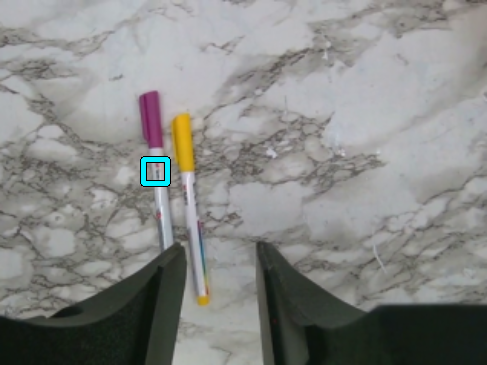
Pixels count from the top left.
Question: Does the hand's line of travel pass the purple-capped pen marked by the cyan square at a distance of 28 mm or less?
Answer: no

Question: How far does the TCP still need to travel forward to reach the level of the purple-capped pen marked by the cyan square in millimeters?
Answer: 93 mm

